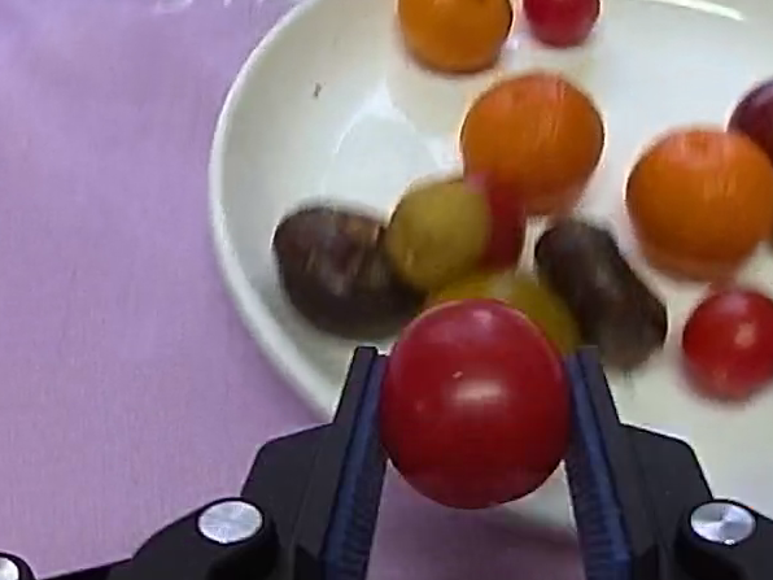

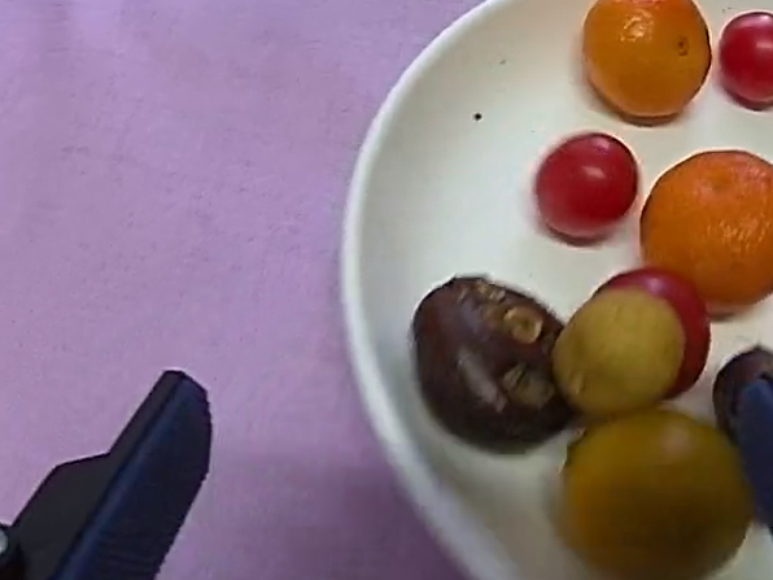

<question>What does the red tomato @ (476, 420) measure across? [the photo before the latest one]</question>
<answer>Around 2.6 centimetres across.</answer>
